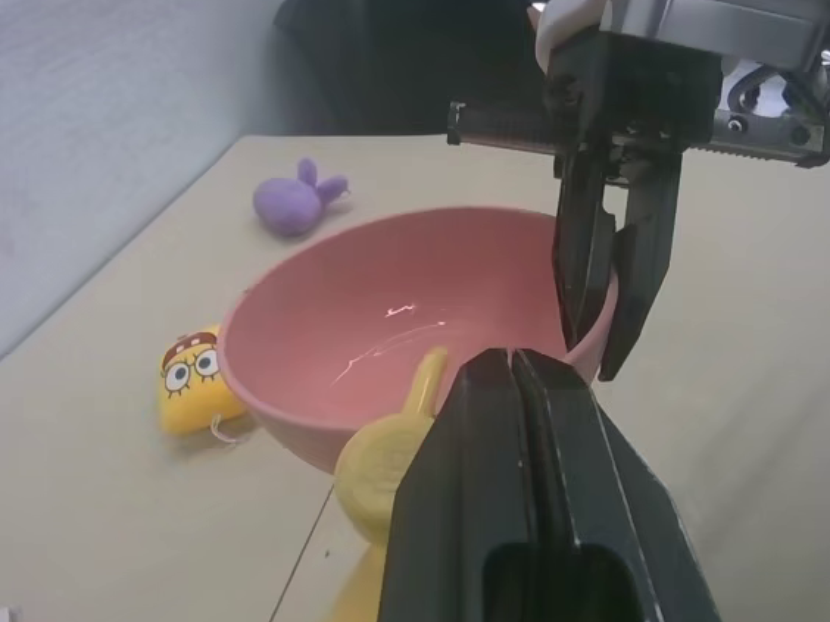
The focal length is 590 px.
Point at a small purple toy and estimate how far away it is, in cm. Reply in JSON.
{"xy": [289, 205], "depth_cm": 56.6}
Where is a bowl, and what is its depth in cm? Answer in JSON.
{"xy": [325, 341], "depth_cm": 22.6}
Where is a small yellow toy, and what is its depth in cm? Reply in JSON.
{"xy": [194, 397], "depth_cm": 36.9}
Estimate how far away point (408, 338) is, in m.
0.234
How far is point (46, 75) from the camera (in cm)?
54.6
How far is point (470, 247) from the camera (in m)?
0.233
